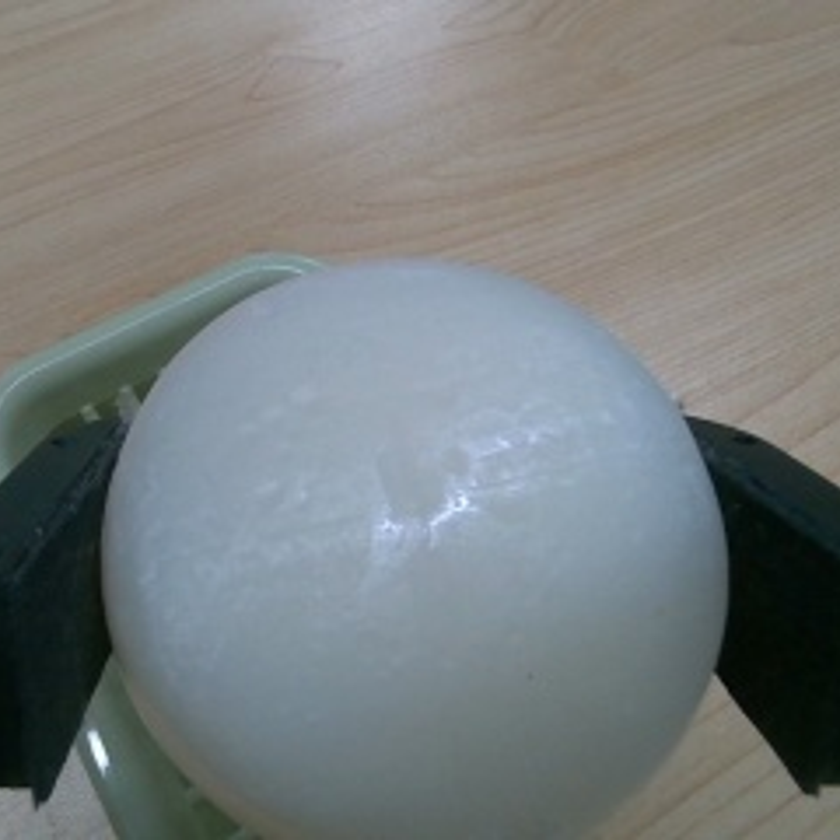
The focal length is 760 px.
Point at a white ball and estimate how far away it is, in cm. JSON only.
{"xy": [414, 551], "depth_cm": 6.7}
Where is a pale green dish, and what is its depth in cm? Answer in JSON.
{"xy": [71, 383], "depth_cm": 15.0}
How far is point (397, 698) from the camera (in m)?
0.064
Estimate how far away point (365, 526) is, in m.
0.068
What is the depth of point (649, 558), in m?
0.070
